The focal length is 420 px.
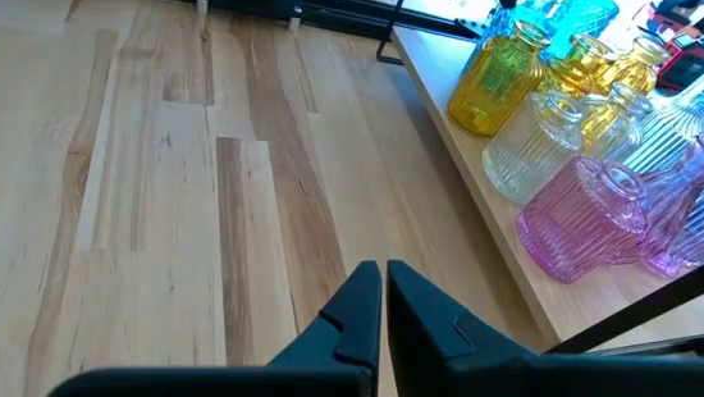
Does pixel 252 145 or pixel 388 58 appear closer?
pixel 252 145

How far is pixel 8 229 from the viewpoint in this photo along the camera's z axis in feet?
0.792

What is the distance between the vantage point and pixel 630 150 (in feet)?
1.088

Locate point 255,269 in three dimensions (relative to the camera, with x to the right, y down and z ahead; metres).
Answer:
(-0.066, 0.049, 0.281)

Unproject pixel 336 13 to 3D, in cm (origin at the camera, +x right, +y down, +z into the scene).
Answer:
(-2.1, -23.8, 53.7)

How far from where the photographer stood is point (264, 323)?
258 millimetres

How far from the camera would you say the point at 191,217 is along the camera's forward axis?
0.291 metres

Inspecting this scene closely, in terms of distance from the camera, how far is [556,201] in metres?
0.304

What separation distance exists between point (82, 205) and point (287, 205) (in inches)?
5.53

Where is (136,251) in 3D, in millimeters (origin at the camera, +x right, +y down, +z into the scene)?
(-138, 34, 260)

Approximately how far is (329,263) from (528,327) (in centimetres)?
16.7

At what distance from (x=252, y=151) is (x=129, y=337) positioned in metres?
0.177

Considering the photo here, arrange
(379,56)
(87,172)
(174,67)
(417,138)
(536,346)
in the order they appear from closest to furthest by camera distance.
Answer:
(87,172)
(536,346)
(174,67)
(417,138)
(379,56)

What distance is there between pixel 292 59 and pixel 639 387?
0.473 metres

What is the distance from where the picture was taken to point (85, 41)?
37.1 centimetres

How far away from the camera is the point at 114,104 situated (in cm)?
33.5

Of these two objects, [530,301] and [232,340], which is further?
[530,301]

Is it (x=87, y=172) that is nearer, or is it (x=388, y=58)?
(x=87, y=172)

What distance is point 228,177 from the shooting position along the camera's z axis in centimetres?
32.6

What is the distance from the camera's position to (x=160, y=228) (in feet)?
0.908

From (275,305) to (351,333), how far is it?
0.215m

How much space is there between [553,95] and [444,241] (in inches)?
5.68

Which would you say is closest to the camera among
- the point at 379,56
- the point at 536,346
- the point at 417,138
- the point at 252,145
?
the point at 536,346
